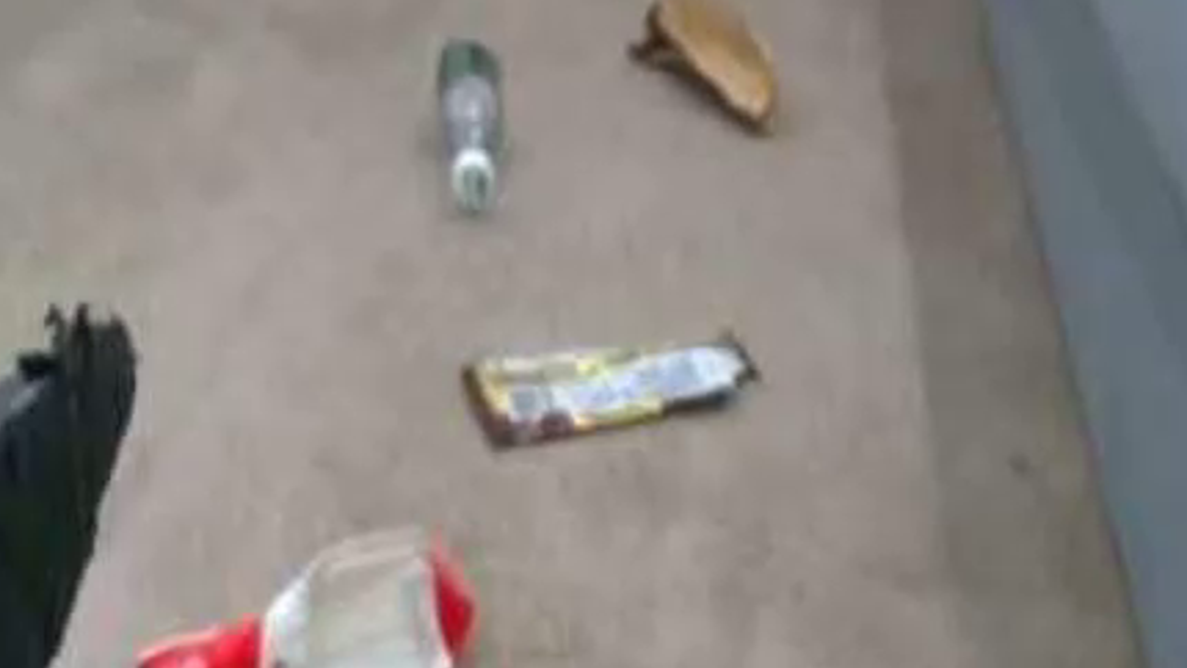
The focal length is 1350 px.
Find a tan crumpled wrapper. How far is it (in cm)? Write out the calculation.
Location: (710, 53)
Endpoints: (650, 9), (779, 95)
Size in pixels = √((779 − 650)² + (95 − 9)²) = 155 px
Physical size ≈ 14.9 cm
Depth = focal length × physical size / size in pixels = 1350 × 14.9 / 155 = 129.8 cm
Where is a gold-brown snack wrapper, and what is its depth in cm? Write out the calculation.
Location: (608, 390)
Endpoints: (469, 404), (755, 380)
Size in pixels = √((755 − 469)² + (404 − 380)²) = 287 px
Physical size ≈ 20.2 cm
Depth = focal length × physical size / size in pixels = 1350 × 20.2 / 287 = 95.0 cm
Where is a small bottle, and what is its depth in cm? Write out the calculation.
Location: (470, 122)
Endpoints: (470, 40), (470, 213)
Size in pixels = 213 − 40 = 173 px
Physical size ≈ 14.0 cm
Depth = focal length × physical size / size in pixels = 1350 × 14.0 / 173 = 109.2 cm
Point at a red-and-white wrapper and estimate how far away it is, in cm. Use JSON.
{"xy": [324, 652], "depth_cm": 63.7}
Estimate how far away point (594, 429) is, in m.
0.879
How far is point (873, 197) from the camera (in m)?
1.190
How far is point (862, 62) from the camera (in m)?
1.426
